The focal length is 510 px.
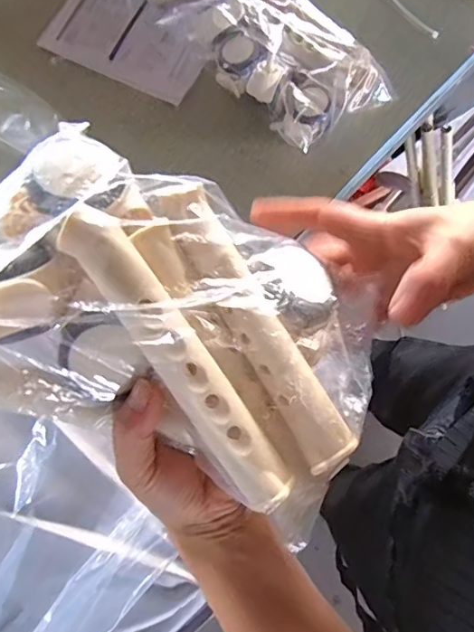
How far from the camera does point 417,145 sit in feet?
3.003

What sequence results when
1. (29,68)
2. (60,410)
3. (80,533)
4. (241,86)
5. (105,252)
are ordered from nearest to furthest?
(105,252) → (60,410) → (80,533) → (241,86) → (29,68)

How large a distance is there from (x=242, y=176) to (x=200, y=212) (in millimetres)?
367

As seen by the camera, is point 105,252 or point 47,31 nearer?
point 105,252

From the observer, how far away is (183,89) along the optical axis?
0.645m

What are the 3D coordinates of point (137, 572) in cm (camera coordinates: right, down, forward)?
(-7.2, 19.1, 38.1)

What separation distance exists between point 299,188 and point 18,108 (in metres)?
0.344

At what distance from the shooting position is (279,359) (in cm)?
25.5

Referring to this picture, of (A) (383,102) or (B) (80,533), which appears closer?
(B) (80,533)

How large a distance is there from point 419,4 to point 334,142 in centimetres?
25.4

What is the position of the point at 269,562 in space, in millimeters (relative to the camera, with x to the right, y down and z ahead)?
(20, 145, 296)

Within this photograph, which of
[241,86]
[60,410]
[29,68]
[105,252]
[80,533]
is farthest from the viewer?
[29,68]

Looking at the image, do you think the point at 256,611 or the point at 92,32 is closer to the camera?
the point at 256,611

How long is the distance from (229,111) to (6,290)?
463mm

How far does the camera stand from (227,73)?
24.12 inches

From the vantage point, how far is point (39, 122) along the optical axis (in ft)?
2.037

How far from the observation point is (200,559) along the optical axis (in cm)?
30.1

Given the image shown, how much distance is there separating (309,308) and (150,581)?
0.254 m

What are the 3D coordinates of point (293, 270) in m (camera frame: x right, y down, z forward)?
(0.032, -0.025, 0.280)

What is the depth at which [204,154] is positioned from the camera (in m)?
0.629

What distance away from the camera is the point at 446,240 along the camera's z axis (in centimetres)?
26.2

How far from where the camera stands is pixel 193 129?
637mm

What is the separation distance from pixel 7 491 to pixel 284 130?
0.461 metres
